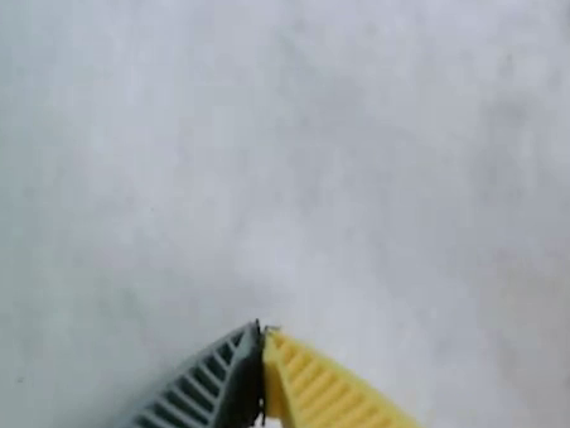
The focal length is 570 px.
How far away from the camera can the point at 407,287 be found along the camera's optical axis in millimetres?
143

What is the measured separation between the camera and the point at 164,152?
0.153m

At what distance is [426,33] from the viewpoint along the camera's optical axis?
158mm

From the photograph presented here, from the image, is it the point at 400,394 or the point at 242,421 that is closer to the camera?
the point at 242,421

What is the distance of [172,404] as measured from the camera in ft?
0.326

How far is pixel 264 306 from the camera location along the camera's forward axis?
14.3 centimetres

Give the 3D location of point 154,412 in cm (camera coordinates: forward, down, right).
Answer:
(9.6, 3.4, -2.2)

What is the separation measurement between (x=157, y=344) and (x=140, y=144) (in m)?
0.053

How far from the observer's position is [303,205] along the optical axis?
149mm

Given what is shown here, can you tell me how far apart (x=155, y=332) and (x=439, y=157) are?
0.086m

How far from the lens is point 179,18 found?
16.2 centimetres

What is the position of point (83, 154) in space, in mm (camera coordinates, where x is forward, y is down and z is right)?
(154, -16, -54)

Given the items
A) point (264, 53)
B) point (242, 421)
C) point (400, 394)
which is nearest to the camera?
point (242, 421)

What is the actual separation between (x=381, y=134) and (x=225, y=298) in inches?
2.36

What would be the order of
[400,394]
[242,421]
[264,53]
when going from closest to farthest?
1. [242,421]
2. [400,394]
3. [264,53]

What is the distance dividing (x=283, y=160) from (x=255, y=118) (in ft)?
0.047

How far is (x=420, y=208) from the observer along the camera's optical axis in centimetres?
14.7

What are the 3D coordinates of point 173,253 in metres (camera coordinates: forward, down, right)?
(0.147, 0.010, -0.029)

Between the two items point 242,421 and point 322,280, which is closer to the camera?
point 242,421

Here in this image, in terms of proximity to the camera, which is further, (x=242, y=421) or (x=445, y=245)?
(x=445, y=245)

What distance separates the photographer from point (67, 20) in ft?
0.534
